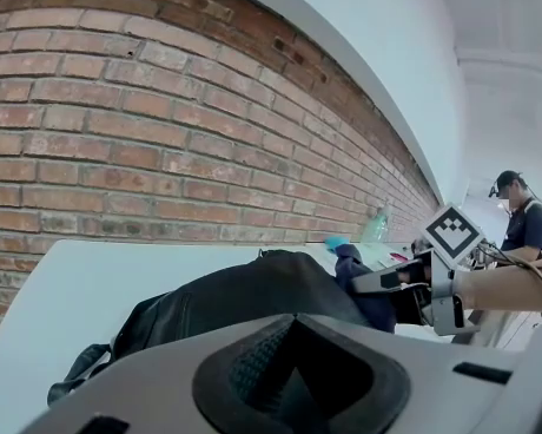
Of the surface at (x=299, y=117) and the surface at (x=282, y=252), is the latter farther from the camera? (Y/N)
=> N
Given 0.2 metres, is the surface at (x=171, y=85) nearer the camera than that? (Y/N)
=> N
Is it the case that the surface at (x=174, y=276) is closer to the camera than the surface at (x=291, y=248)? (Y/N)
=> Y
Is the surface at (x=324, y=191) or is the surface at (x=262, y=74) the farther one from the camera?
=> surface at (x=324, y=191)
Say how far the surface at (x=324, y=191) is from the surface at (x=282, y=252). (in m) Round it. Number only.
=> 0.48
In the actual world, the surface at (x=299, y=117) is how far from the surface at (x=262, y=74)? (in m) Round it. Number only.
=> 0.18
